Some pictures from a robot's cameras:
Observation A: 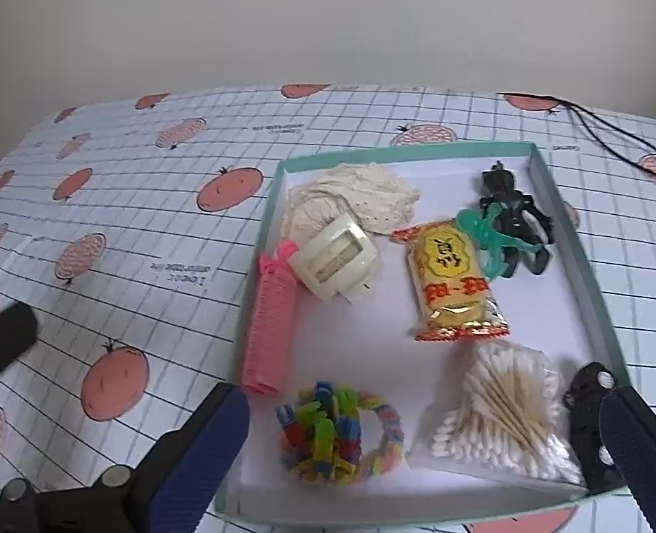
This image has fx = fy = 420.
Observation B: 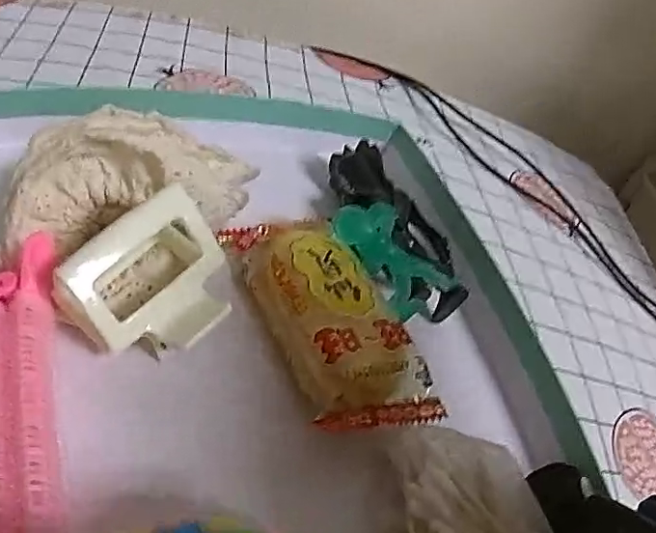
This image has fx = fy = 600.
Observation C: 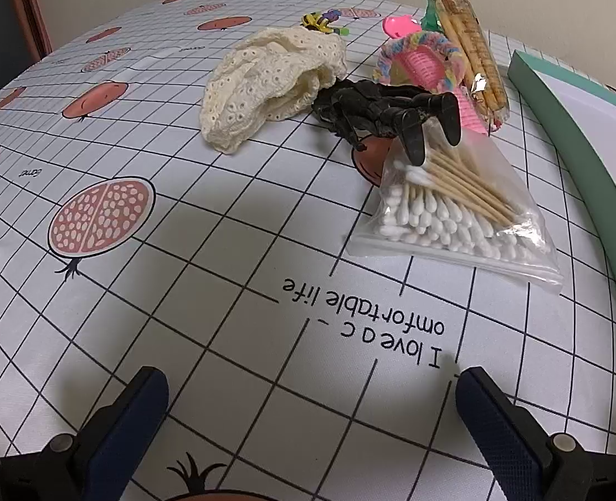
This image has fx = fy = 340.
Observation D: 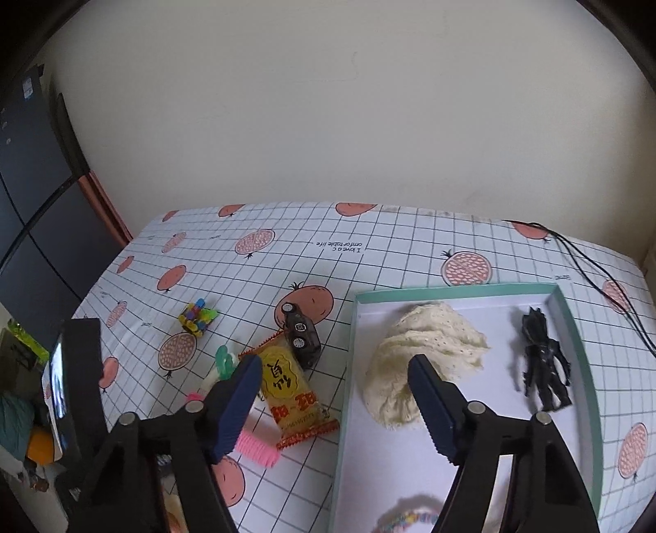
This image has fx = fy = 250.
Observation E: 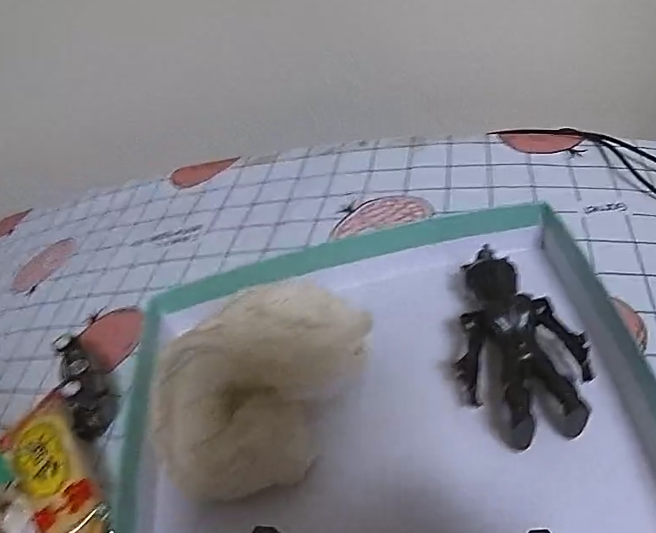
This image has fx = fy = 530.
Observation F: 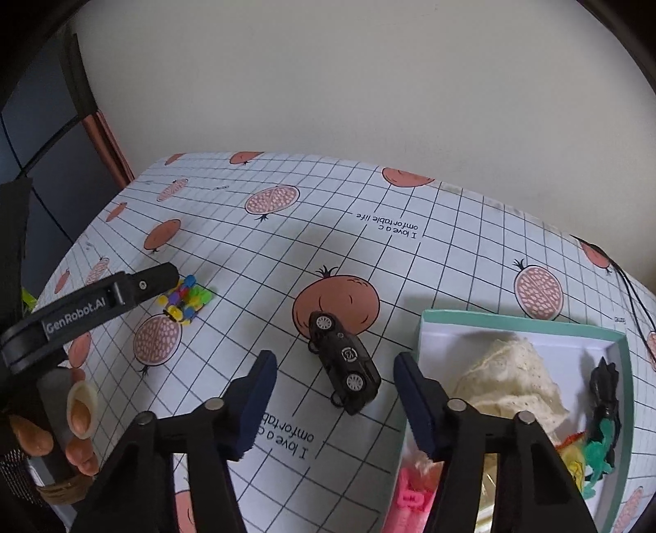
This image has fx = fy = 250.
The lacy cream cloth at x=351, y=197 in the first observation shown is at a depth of 11.2 inches.
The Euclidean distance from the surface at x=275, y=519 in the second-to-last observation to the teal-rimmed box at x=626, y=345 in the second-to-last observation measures 6.6 inches.
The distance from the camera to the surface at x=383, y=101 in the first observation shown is 18.5 inches.
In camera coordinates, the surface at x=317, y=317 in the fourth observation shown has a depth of 10.7 inches.
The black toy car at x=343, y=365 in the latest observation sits 5.7 inches from the camera.
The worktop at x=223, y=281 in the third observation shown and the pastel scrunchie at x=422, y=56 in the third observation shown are 6.7 inches apart.
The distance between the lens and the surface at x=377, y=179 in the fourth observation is 15.8 inches.
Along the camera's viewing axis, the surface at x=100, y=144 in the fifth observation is 21.2 inches out.
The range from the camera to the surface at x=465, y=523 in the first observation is 7.2 inches.
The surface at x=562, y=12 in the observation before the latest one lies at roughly 14.2 inches from the camera.
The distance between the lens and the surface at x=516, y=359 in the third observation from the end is 7.2 inches.
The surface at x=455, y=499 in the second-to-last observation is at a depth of 7.3 inches.
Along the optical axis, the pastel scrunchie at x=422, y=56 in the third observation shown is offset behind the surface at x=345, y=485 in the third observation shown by 3.4 inches.
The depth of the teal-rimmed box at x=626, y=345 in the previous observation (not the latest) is 7.6 inches.
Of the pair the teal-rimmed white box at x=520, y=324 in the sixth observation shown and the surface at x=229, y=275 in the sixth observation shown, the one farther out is the surface at x=229, y=275 in the sixth observation shown.
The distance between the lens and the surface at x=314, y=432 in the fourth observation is 7.2 inches.
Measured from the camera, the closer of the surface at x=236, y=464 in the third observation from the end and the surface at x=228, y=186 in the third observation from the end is the surface at x=236, y=464 in the third observation from the end.
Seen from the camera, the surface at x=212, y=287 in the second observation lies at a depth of 9.3 inches.
